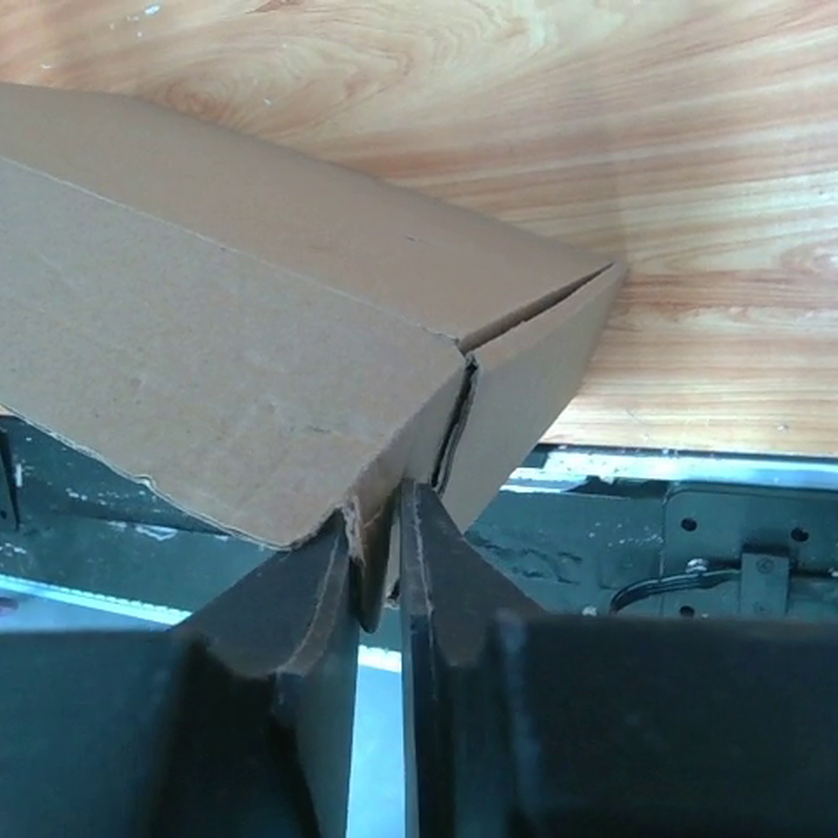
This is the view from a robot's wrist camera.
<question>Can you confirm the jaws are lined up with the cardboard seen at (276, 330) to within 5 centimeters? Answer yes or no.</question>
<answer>yes</answer>
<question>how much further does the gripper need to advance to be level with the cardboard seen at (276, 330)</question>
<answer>29 millimeters</answer>
